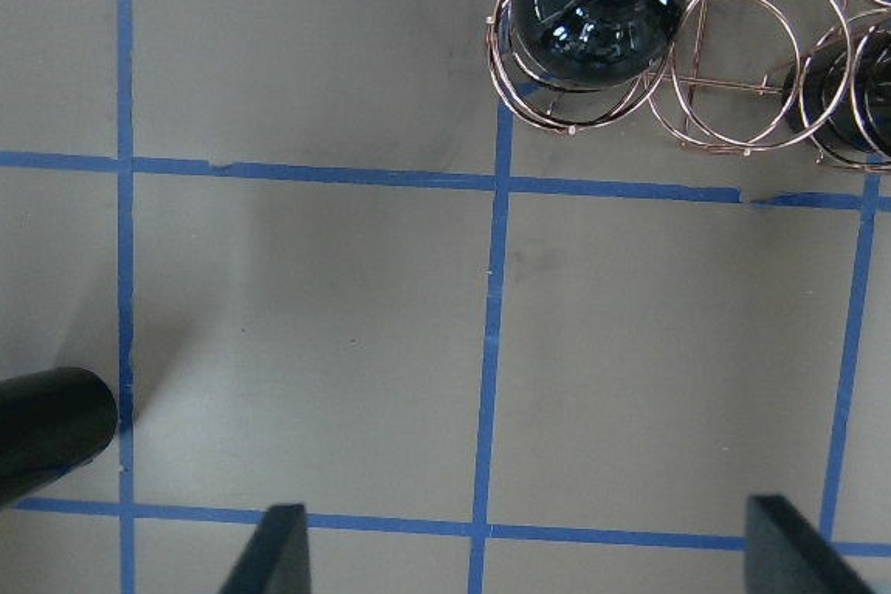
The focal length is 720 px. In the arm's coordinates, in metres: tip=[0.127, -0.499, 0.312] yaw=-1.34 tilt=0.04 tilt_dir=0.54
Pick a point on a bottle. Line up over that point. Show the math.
Bottle: pixel (597, 6)
Where the gripper would land: (493, 301)
Error right in the image ≈ 0.038 m
Error up in the image ≈ 0.139 m
Image right, in the arm's axes = (cos(yaw), sin(yaw)) = (cos(-1.34), sin(-1.34)) = (0.229, -0.973)
Image up, in the arm's axes = (-sin(yaw), cos(yaw)) = (0.973, 0.229)
Move = error right × image right + error up × image up = 0.038 × (0.229, -0.973) + 0.139 × (0.973, 0.229) = (0.144, -0.005) m
Goal = tip + move = (0.127, -0.499) + (0.144, -0.005) = (0.271, -0.504) m
Distance to move = √(0.144² + (-0.005)²) = 0.144 m
Lined up already (within 0.02 m)? 0.144 ≥ 0.02, so no
